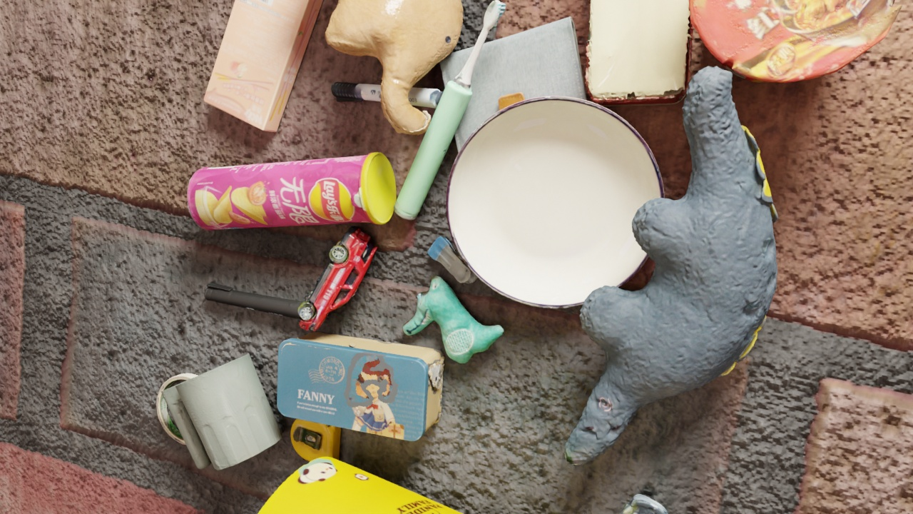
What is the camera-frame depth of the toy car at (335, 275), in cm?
68.3
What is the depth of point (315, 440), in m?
0.713
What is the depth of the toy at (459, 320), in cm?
66.3
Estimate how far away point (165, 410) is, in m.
0.783
